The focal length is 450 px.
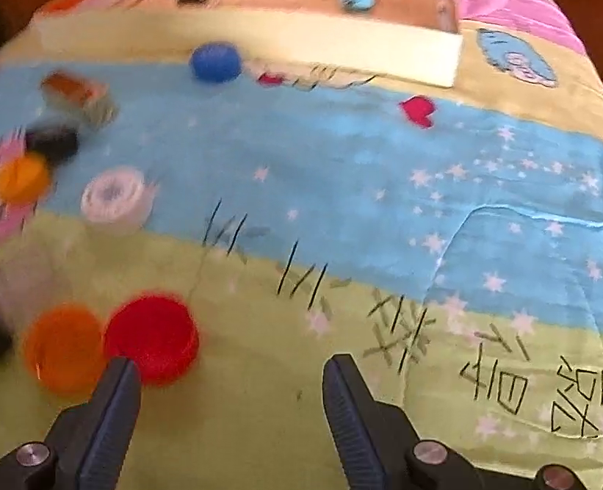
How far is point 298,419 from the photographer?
0.132 meters

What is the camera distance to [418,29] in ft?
0.717

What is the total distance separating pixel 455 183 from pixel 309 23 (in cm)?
12.1

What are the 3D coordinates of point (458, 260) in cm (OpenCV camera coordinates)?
(6.1, 0.6, 16.8)

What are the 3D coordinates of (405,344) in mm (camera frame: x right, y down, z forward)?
(36, 33, 148)

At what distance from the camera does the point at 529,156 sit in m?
0.207

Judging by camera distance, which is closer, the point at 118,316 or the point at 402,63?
the point at 118,316

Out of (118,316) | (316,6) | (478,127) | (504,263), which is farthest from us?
(316,6)

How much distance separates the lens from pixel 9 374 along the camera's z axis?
0.447 ft

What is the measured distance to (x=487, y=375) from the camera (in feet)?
0.460

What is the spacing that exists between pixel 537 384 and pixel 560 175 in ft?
0.371

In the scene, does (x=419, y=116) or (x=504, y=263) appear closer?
(x=504, y=263)

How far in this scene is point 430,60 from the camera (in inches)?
9.09

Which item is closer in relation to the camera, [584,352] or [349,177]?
[584,352]

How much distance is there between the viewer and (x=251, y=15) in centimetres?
23.6

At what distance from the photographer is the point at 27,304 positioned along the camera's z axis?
0.156 metres

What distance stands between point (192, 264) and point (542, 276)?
14.0cm

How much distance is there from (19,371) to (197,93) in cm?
17.3

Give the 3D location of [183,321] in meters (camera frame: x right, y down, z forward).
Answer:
(-0.038, 0.025, 0.140)

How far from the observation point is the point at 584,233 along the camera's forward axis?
6.95 inches

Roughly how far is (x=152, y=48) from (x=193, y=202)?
150mm

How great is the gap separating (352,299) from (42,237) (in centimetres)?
13.6

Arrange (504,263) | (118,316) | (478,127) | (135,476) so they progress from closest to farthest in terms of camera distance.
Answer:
(135,476)
(118,316)
(504,263)
(478,127)
